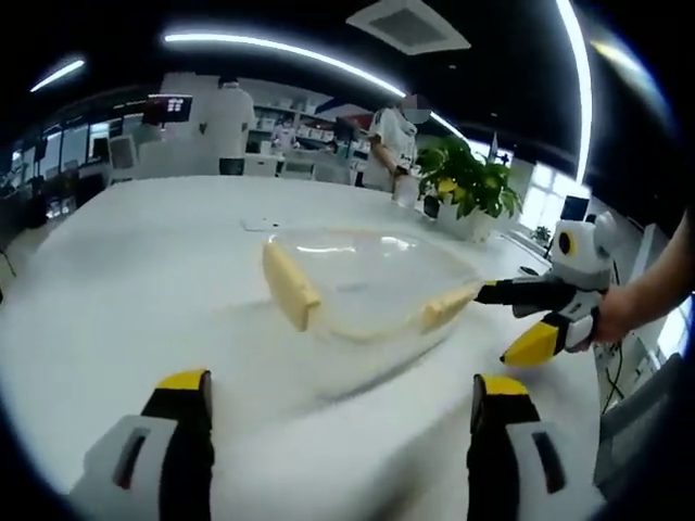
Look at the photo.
The picture puts the point at <352, 175> at a depth of 2.95 m.
Of the point at <224, 177> and the point at <411, 234>, the camera is farther from the point at <224, 177>.
The camera sees the point at <205, 271> at a depth of 0.21 m.
The distance between the lens and the point at <263, 117> is 4.14 m.
The point at <281, 122> has a depth from the camera of 4.39 m.
The z-distance from the camera to the point at <340, 163> is 2.96 m.
